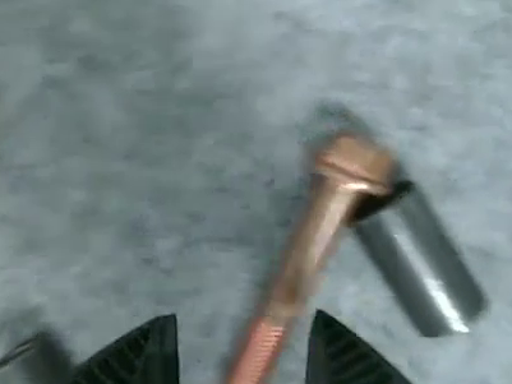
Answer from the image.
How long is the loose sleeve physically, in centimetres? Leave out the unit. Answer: 3.5
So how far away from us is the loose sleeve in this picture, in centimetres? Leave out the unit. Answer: 12.9
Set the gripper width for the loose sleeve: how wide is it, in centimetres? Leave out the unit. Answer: 1.7
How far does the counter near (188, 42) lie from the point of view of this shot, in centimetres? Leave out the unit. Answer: 13.9
